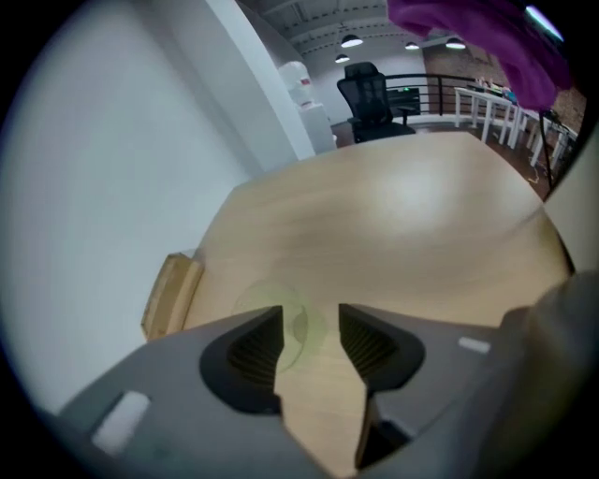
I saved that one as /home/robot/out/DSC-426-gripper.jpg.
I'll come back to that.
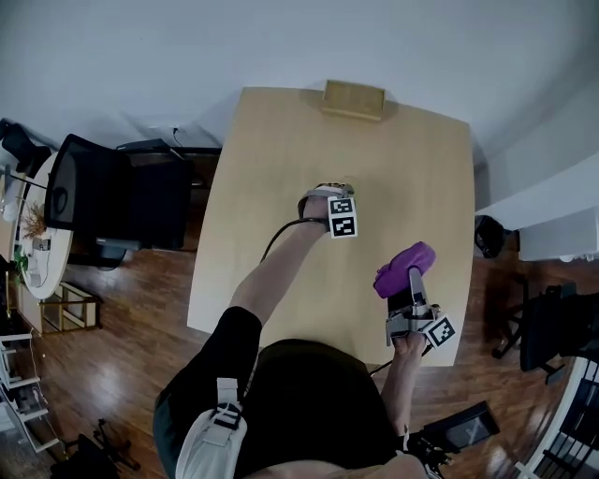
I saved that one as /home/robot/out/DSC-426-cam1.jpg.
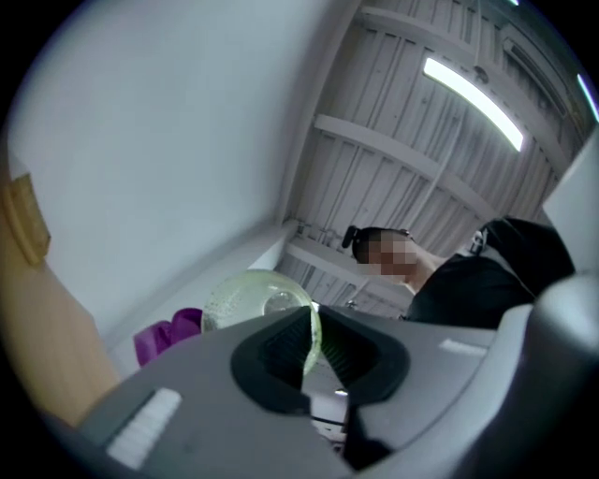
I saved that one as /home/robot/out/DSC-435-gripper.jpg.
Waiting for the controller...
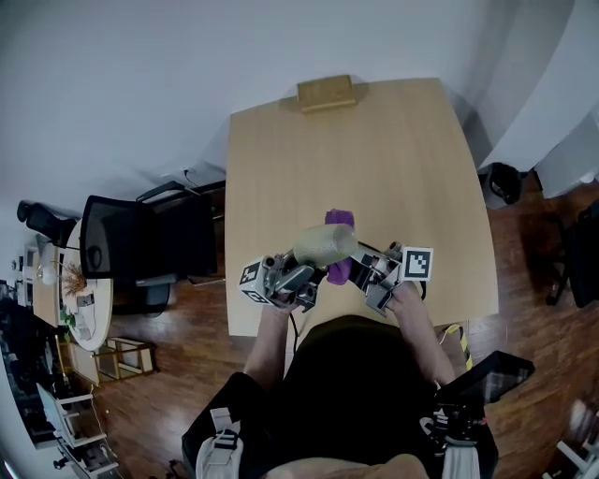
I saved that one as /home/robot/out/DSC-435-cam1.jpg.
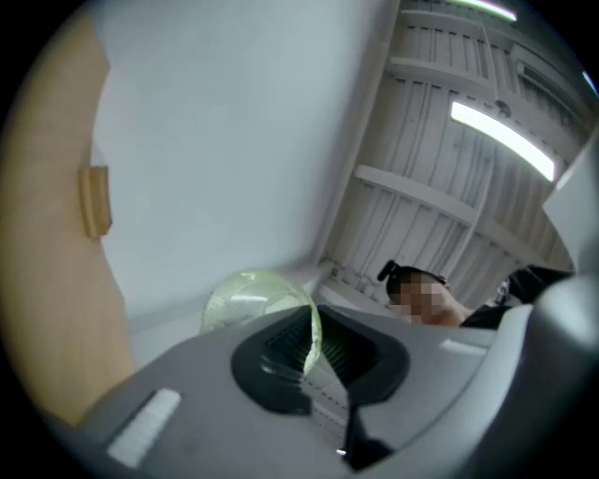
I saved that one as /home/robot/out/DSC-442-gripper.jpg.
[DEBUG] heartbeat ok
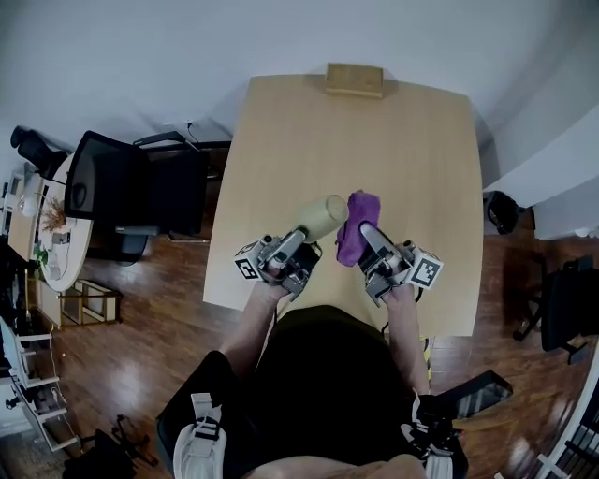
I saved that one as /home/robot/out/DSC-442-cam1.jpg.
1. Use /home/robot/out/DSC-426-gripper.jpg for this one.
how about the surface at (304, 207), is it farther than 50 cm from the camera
No.
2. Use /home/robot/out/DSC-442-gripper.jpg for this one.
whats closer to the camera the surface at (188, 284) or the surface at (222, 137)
The surface at (222, 137).
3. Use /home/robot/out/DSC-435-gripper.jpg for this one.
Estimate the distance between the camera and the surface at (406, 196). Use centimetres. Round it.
~133 cm.
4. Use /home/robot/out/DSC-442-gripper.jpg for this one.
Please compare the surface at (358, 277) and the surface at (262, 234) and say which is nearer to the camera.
The surface at (262, 234).
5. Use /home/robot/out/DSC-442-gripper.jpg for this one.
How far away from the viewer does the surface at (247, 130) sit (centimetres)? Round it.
~55 cm.
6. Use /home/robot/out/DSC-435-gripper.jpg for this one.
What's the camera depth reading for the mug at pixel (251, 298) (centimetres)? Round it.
~12 cm.
